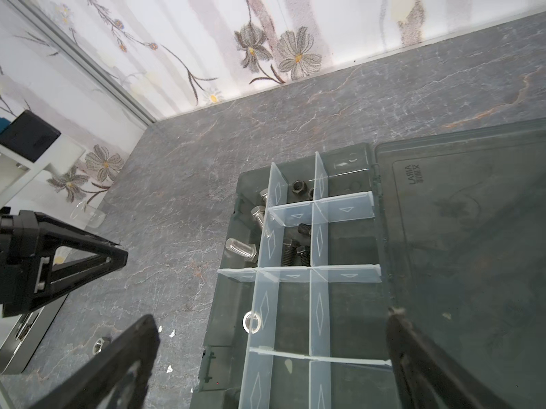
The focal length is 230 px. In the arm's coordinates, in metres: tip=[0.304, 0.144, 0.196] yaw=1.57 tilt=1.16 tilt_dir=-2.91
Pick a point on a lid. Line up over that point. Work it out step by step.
Lid: pixel (484, 195)
Going straight down, the gripper lands at: (343, 356)
Gap right in the image ≈ 0.158 m
Gap up in the image ≈ 0.133 m
Image right, in the arm's axes = (cos(yaw), sin(yaw)) = (cos(1.57), sin(1.57)) = (0.001, 1.000)
Image up, in the arm's axes = (-sin(yaw), cos(yaw)) = (-1.000, 0.001)
Move = gap right × image right + gap up × image up = 0.158 × (0.001, 1.000) + 0.133 × (-1.000, 0.001) = (-0.133, 0.158) m
Goal = tip + move = (0.304, 0.144) + (-0.133, 0.158) = (0.171, 0.302) m
Length of the move = √((-0.133)² + 0.158²) = 0.207 m
Lined up to begin with (within 0.02 m)? 0.207 ≥ 0.02, so no
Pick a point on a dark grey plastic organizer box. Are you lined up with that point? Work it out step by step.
Dark grey plastic organizer box: pixel (450, 222)
Going straight down, the gripper lands at: (343, 356)
Gap right in the image ≈ 0.121 m
Gap up in the image ≈ 0.113 m
Image right, in the arm's axes = (cos(yaw), sin(yaw)) = (cos(1.57), sin(1.57)) = (0.001, 1.000)
Image up, in the arm's axes = (-sin(yaw), cos(yaw)) = (-1.000, 0.001)
Move = gap right × image right + gap up × image up = 0.121 × (0.001, 1.000) + 0.113 × (-1.000, 0.001) = (-0.113, 0.121) m
Goal = tip + move = (0.304, 0.144) + (-0.113, 0.121) = (0.191, 0.265) m
Length of the move = √((-0.113)² + 0.121²) = 0.166 m
Lined up (within 0.02 m)? 0.166 ≥ 0.02, so no
